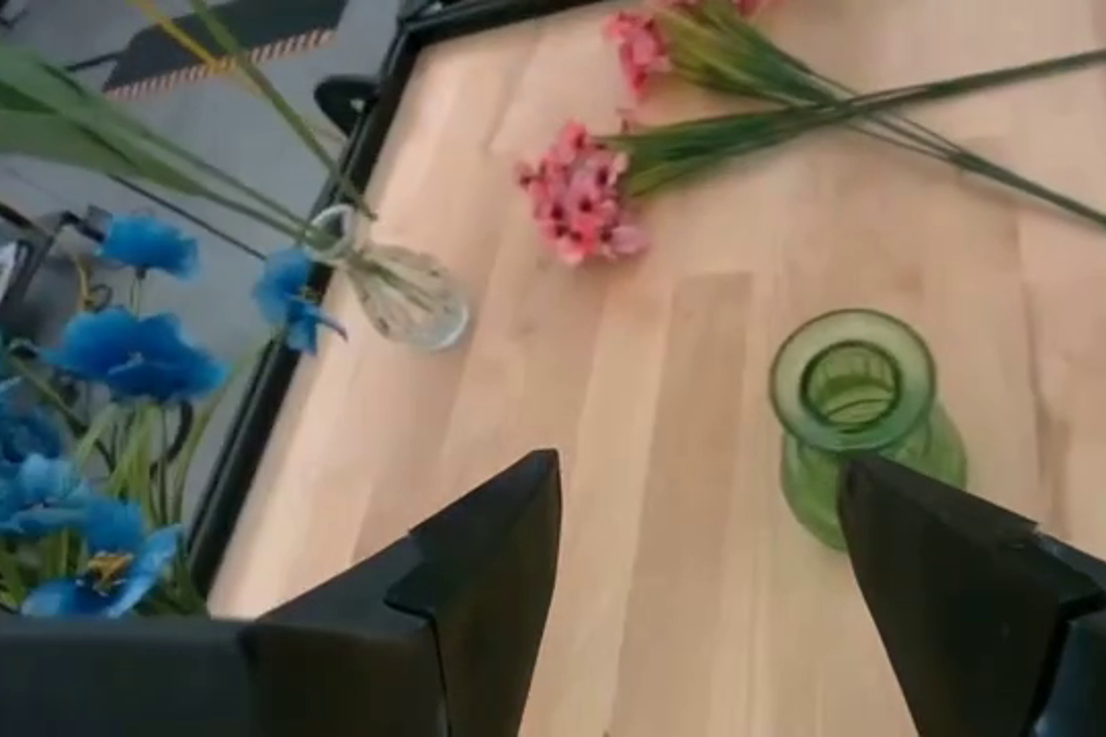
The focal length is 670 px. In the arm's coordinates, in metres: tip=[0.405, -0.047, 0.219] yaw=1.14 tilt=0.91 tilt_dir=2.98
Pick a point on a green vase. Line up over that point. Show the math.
Green vase: at (853, 381)
Where the gripper would land: (826, 655)
Offset right in the picture ≈ 0.028 m
Offset up in the picture ≈ 0.066 m
Picture right, in the arm's axes = (cos(yaw), sin(yaw)) = (cos(1.14), sin(1.14)) = (0.418, 0.909)
Picture up, in the arm's axes = (-sin(yaw), cos(yaw)) = (-0.909, 0.418)
Move = offset right × picture right + offset up × picture up = 0.028 × (0.418, 0.909) + 0.066 × (-0.909, 0.418) = (-0.048, 0.053) m
Goal = tip + move = (0.405, -0.047) + (-0.048, 0.053) = (0.357, 0.006) m
Length of the move = √((-0.048)² + 0.053²) = 0.072 m
Lined up to begin with (within 0.02 m)? 0.072 ≥ 0.02, so no
